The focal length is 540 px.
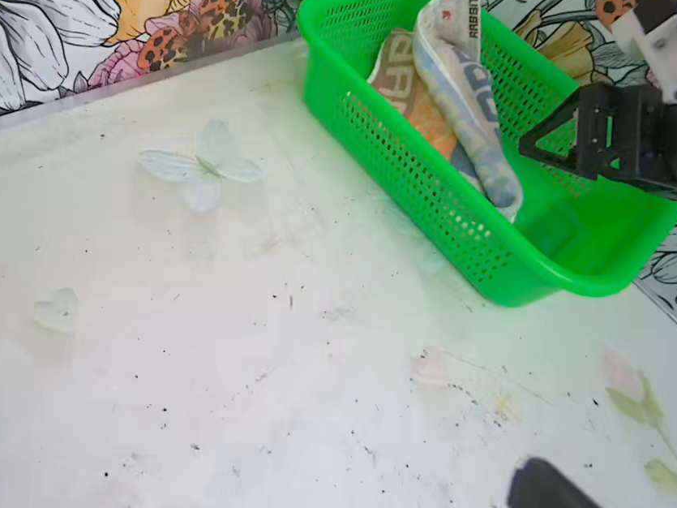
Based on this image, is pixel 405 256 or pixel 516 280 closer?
pixel 516 280

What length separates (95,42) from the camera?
1.553 feet

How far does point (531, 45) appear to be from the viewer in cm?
63.9

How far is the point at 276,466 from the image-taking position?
386mm

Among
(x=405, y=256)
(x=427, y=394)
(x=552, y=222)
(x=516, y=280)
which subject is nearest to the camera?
(x=427, y=394)

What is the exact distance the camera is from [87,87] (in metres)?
0.509

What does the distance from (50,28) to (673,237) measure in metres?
0.691

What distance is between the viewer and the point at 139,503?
1.107 ft

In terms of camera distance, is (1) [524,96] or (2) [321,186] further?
(1) [524,96]

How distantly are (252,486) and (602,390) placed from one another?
33.6 cm

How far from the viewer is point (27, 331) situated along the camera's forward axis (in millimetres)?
357

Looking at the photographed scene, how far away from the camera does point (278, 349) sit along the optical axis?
1.415 ft

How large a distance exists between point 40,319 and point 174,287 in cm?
9.9

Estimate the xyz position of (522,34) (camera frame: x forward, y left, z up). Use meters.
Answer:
(0.693, -0.219, 0.256)

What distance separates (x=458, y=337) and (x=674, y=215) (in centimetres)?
23.1

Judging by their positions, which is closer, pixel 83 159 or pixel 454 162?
pixel 83 159

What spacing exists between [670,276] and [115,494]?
0.645 metres

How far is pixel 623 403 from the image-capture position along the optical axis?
548mm

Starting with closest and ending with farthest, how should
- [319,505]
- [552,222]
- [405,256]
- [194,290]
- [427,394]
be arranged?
[319,505] < [194,290] < [427,394] < [405,256] < [552,222]

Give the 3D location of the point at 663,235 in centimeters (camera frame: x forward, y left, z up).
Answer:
(53.4, -27.7, 2.0)

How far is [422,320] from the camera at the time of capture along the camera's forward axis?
1.652ft

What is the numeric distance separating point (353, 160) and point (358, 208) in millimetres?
60

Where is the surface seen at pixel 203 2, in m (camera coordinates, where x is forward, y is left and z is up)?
(0.540, 0.145, 0.250)
